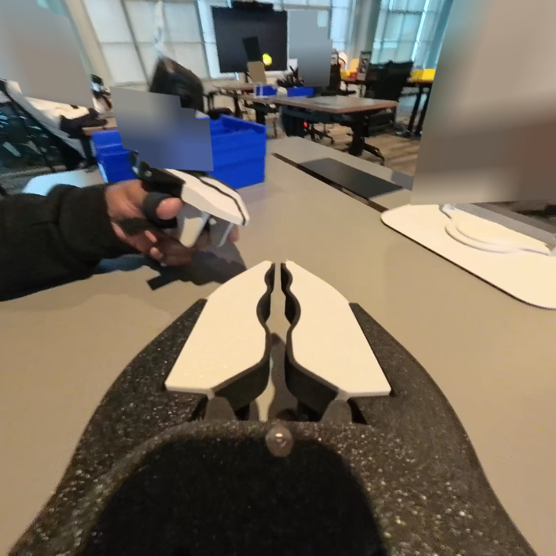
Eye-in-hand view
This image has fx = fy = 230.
How far away from the viewer does the white mat at pixel (469, 255) sit? -> 28.7cm
How far away from the viewer does the surface at (496, 229) sit? -> 31.5cm
How far away from the viewer does the surface at (40, 458) sit? -> 15.2cm
How far away from the viewer does the surface at (185, 337) sit? -> 7.7cm
